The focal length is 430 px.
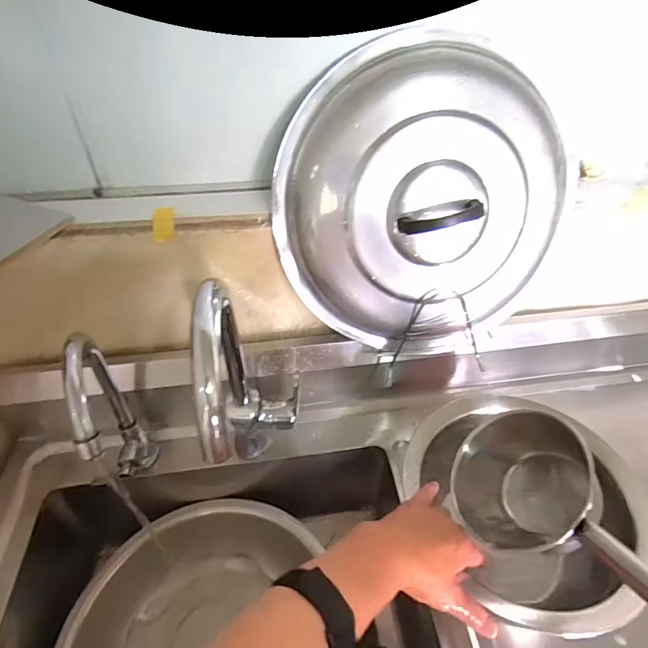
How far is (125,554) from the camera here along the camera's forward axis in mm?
642

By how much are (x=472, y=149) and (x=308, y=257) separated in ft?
0.75

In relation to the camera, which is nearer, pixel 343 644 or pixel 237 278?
pixel 343 644

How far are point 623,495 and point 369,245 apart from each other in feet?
1.31

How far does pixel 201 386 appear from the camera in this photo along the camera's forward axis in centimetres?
34.2

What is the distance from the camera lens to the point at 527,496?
497 mm

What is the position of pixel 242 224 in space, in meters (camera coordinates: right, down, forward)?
(-0.103, -0.126, 0.545)

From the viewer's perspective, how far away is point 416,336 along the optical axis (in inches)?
23.39

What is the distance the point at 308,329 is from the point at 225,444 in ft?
1.04

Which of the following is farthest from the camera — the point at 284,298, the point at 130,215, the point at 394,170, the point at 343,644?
the point at 284,298

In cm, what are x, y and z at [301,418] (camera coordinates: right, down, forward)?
(-3.7, 15.5, 70.2)

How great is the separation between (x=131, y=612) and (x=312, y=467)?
0.35 metres

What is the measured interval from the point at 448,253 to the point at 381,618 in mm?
568

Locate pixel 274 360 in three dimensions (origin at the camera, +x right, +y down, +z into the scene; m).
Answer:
(-0.074, 0.054, 0.639)

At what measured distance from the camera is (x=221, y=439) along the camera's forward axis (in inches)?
14.07

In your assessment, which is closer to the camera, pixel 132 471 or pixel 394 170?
pixel 394 170

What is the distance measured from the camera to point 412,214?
1.657ft

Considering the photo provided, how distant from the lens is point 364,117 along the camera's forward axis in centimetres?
48.0

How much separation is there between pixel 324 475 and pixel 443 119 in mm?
617

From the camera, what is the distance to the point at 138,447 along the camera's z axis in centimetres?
61.1

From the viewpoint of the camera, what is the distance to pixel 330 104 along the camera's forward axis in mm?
480

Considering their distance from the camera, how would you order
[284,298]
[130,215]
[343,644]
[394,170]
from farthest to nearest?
[284,298]
[130,215]
[394,170]
[343,644]
